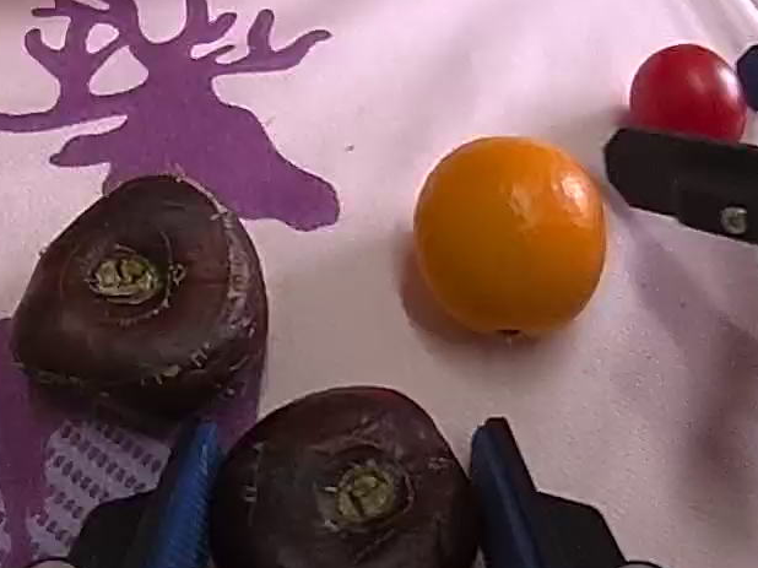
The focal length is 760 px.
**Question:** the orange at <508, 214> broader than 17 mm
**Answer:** Yes.

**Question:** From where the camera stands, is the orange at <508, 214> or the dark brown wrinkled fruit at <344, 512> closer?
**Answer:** dark brown wrinkled fruit

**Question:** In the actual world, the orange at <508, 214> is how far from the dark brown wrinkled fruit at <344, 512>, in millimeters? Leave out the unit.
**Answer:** 56

